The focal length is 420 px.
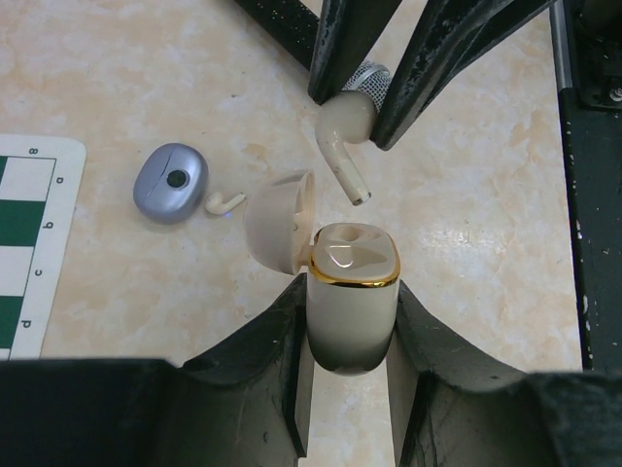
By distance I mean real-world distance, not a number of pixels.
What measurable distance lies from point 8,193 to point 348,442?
0.322 metres

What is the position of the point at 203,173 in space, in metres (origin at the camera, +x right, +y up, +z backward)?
(-0.082, 0.046, -0.334)

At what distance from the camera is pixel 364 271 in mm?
93

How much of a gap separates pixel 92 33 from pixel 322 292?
41.1 cm

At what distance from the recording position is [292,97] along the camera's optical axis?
378 millimetres

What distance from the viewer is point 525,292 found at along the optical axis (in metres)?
0.328

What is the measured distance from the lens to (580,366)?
0.310 meters

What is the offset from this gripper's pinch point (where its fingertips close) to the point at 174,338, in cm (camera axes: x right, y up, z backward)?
(-11.3, -5.7, -16.8)

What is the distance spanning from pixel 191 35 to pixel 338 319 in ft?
1.256

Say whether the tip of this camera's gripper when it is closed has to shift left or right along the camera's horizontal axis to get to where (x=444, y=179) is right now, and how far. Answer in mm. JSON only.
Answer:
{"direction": "right", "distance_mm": 103}

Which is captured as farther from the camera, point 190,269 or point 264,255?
point 190,269

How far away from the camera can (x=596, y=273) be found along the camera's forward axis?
1.084 ft

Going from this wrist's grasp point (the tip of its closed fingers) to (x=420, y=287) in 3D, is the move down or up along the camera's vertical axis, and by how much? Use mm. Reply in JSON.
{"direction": "down", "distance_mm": 24}

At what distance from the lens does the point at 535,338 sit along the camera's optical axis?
31.7 cm

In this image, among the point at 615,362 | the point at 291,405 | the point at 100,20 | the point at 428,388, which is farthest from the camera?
the point at 100,20

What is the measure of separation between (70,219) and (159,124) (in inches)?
4.10

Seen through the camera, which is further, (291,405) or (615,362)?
(615,362)

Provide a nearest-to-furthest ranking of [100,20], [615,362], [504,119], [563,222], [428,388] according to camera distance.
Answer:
[428,388]
[615,362]
[563,222]
[504,119]
[100,20]

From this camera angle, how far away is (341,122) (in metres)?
0.116

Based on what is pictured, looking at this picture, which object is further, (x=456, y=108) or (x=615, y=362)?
(x=456, y=108)

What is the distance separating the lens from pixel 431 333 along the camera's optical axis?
0.091 meters

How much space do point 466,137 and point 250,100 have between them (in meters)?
0.196

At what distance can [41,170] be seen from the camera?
0.354m

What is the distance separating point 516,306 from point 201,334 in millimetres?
246

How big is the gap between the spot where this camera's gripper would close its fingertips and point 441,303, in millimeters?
202

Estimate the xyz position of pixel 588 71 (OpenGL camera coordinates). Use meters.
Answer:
(0.269, 0.157, -0.381)

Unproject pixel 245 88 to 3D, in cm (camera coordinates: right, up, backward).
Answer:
(-5.8, 13.0, -38.1)
